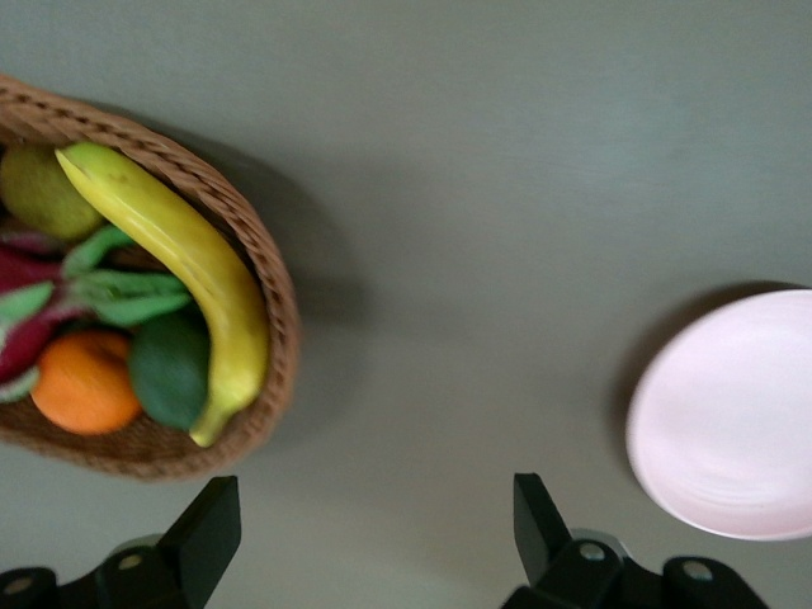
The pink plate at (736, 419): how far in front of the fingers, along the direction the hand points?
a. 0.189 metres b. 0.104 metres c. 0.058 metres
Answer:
a
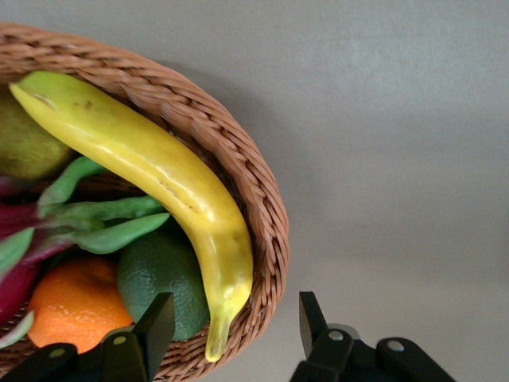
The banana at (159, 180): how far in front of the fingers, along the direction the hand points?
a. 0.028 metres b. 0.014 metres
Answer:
a
